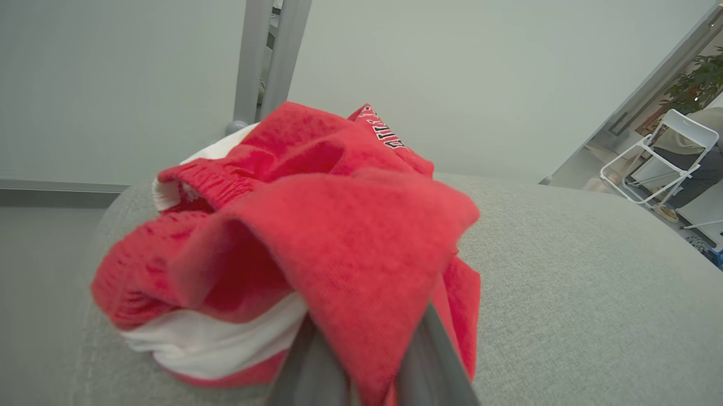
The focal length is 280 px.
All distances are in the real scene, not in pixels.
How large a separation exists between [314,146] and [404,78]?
464 millimetres

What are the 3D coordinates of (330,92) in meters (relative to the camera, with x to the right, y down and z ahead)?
(-0.059, -0.239, 0.500)

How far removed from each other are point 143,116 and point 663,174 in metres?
3.084

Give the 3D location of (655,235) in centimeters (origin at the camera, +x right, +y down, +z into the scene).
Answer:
(50.4, 2.1, 45.2)

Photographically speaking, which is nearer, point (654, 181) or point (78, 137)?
point (78, 137)

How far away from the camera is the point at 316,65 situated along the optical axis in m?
0.459

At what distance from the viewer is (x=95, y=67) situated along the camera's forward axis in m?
0.358

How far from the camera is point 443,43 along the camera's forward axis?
0.500 meters

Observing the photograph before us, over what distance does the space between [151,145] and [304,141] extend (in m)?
0.455

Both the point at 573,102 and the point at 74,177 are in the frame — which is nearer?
the point at 74,177

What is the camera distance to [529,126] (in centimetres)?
73.3

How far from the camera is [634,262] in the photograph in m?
0.339

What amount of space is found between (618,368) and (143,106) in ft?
2.105

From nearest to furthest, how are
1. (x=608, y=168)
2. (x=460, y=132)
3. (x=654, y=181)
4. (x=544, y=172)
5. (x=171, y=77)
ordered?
(x=171, y=77) → (x=460, y=132) → (x=544, y=172) → (x=654, y=181) → (x=608, y=168)

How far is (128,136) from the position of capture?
1.432ft

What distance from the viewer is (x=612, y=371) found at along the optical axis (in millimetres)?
188

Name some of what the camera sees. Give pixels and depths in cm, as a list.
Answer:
- white folding chair (661,157): 188.4 cm
- seat (593,294): 25.3 cm

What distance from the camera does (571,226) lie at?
35.2 cm
